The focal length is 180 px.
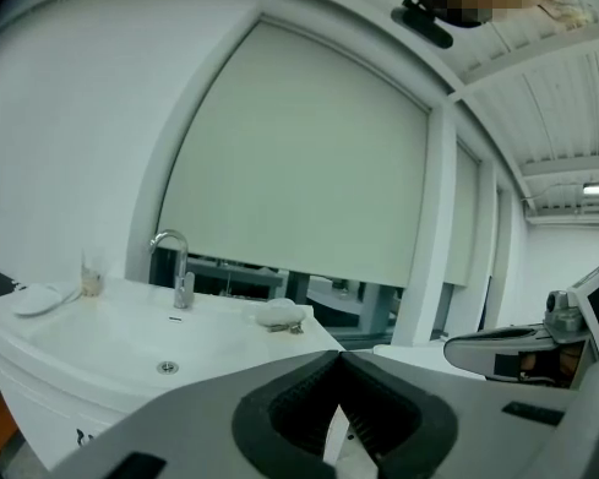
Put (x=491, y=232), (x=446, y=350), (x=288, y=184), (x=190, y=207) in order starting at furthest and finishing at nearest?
(x=491, y=232) > (x=288, y=184) > (x=190, y=207) > (x=446, y=350)

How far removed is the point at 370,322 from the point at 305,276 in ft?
2.976

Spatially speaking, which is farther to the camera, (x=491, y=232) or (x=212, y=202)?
(x=491, y=232)

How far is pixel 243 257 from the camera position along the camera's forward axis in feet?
2.911

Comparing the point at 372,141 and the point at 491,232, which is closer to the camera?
the point at 372,141

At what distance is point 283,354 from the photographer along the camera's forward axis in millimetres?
441

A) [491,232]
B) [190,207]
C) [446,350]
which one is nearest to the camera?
[446,350]

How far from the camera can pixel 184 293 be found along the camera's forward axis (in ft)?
1.822

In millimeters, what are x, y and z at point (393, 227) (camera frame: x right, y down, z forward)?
(624, -94, 1132)

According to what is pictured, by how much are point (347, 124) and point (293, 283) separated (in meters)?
1.032

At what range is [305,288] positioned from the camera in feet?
3.300

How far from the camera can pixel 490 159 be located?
1.384 metres

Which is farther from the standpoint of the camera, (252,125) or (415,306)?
(415,306)

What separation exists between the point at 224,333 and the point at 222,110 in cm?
101.1

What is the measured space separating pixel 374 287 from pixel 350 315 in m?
0.371

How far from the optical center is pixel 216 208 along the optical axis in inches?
33.79

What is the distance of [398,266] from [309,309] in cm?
76.3

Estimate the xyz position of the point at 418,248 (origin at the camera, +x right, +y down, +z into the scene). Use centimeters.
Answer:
(85.1, 4.6, 115.7)

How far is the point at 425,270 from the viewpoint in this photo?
1058mm

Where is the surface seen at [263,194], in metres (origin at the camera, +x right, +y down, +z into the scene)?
(-0.176, -0.222, 0.916)

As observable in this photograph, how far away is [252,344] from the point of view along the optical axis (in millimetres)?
492

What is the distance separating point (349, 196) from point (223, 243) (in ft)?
2.356

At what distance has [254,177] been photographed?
903 millimetres
